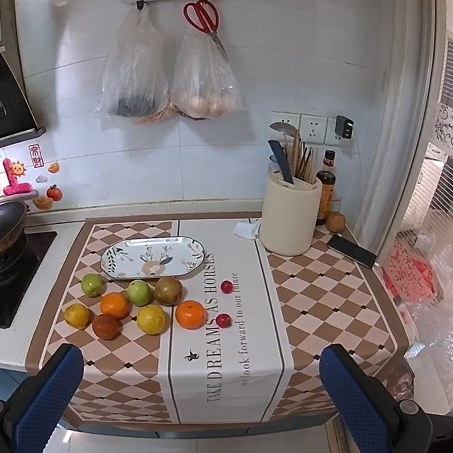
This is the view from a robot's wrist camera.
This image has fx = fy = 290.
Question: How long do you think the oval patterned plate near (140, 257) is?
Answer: about 27.9 cm

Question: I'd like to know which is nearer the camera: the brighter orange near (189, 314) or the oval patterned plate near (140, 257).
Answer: the brighter orange

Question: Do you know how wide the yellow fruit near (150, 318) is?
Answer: about 6.2 cm

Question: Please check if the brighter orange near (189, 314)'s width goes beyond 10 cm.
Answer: no

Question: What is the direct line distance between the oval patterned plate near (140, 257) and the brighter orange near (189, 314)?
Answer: about 26.2 cm

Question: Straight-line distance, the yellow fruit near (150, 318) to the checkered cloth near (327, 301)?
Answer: about 41.8 cm

